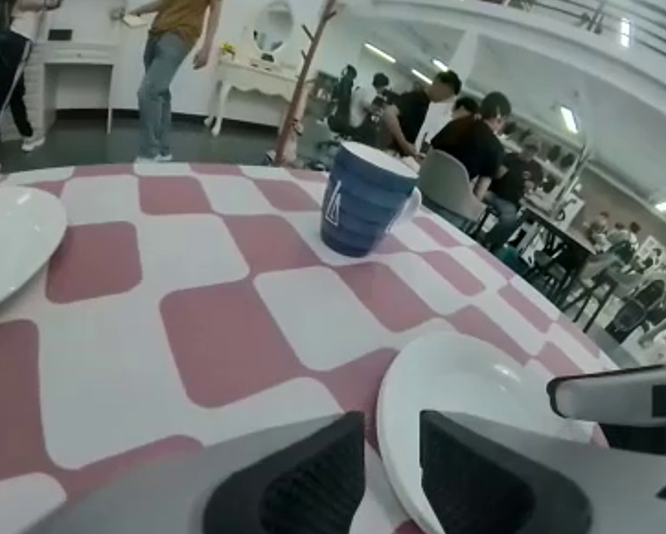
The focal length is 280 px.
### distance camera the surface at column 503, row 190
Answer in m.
2.23m

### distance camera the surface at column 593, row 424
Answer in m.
0.17m

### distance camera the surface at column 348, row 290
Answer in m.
0.23m

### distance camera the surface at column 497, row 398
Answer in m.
0.17m

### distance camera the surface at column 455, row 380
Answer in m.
0.17m

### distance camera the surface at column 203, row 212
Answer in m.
0.25m

